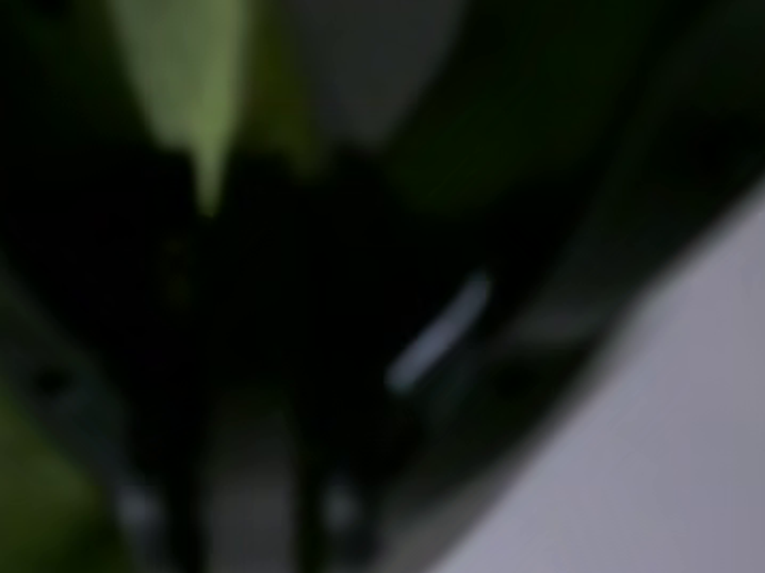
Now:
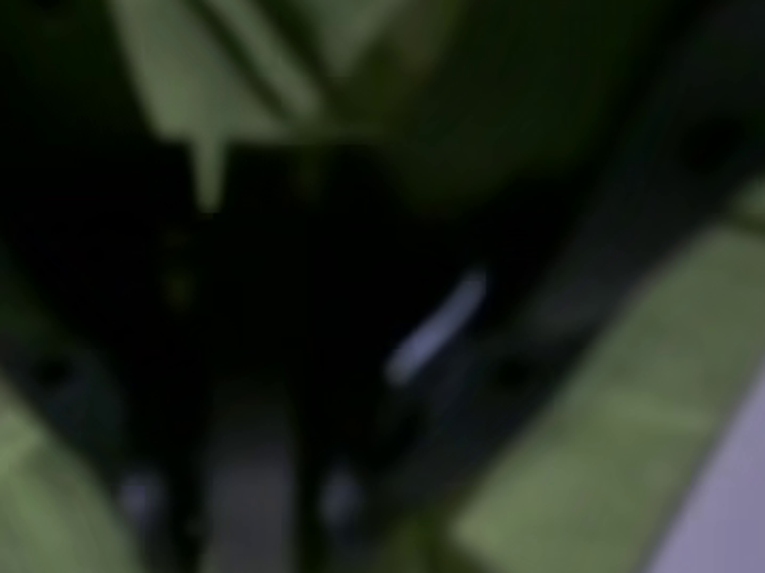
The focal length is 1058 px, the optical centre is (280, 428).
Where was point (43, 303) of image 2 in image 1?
on the gripper
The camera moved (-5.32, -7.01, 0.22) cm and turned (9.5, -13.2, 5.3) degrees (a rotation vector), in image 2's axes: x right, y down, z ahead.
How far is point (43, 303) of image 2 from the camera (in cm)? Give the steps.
Same point in image 1: it moves with the camera, so can't triangulate
Depth: about 7.8 cm
